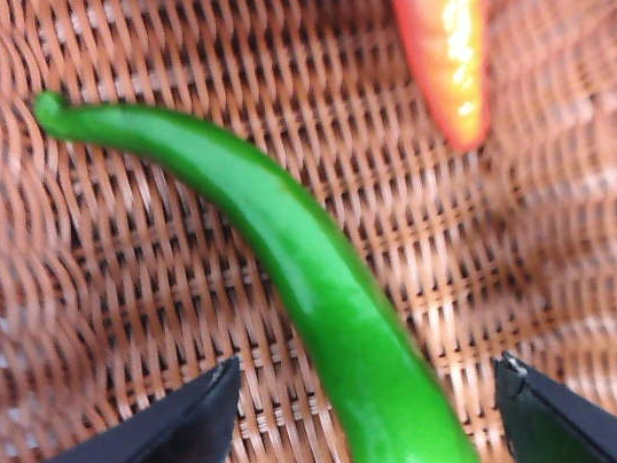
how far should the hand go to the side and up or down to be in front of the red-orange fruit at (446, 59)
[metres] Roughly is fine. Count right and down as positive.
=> [0.02, -0.08]
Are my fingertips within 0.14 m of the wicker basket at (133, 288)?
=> yep
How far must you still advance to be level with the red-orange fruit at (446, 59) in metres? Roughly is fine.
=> 0.05
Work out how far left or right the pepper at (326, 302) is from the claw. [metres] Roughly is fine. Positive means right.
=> -0.01
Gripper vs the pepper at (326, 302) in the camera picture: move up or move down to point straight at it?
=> up
